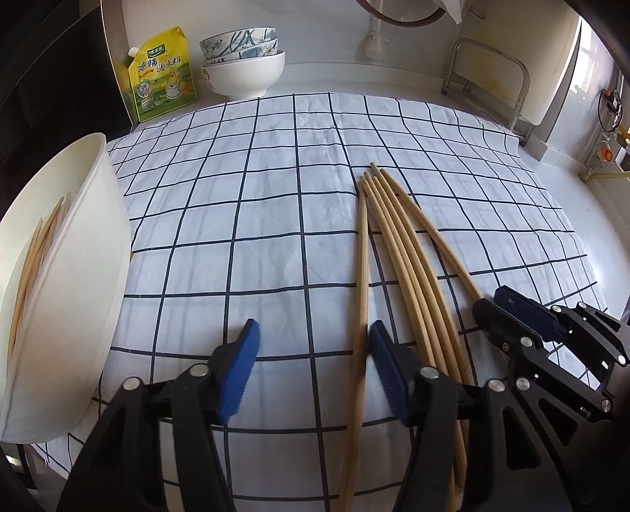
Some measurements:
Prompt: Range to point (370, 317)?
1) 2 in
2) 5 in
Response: 2

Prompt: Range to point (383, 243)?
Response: 6 in

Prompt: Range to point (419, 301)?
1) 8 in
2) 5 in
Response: 2

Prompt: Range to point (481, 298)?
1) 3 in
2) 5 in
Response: 2

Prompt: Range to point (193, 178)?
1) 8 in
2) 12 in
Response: 1

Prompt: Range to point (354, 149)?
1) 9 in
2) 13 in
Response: 1

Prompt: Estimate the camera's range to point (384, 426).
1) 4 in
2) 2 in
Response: 1

